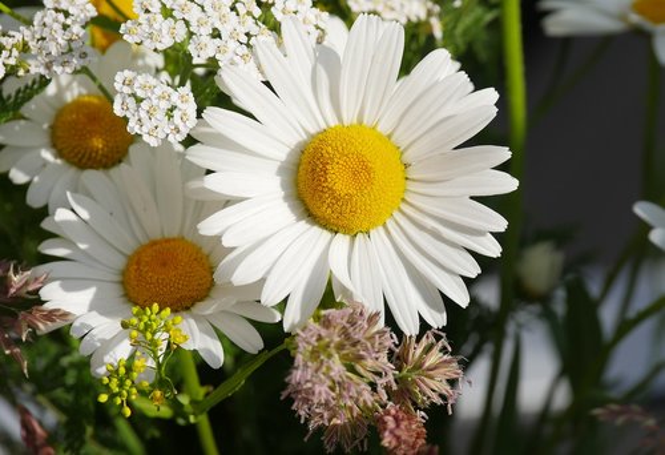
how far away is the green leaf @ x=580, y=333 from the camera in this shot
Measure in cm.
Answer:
The camera is 30.8 centimeters from the green leaf @ x=580, y=333.
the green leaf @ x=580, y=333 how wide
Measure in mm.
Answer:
That'd be about 7 millimeters.
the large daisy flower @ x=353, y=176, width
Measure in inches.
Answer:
1.9 inches or so.
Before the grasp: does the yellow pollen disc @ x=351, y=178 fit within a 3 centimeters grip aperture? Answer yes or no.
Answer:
yes
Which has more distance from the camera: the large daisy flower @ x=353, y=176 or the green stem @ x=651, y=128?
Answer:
The green stem, it's more distant.
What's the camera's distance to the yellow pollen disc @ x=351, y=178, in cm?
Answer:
Looks like 23.3 centimeters.
